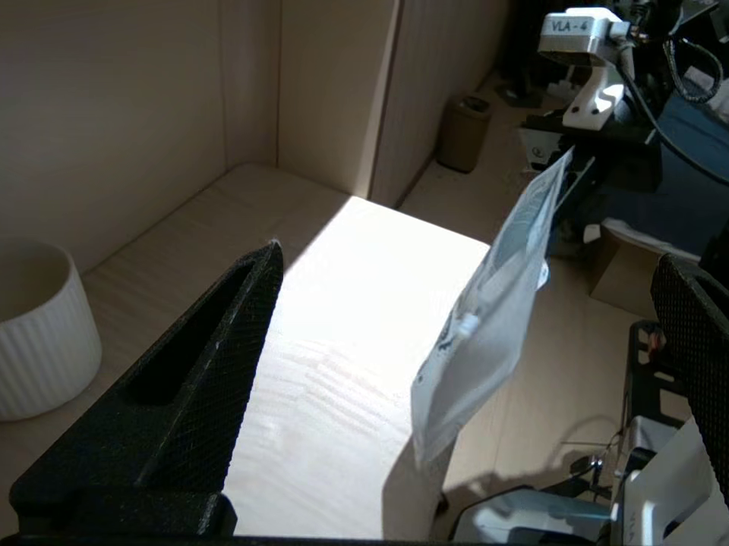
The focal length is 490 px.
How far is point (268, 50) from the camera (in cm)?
53.5
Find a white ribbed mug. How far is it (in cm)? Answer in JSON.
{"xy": [7, 326], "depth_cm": 28.2}
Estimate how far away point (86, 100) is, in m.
0.383
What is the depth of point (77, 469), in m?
0.066
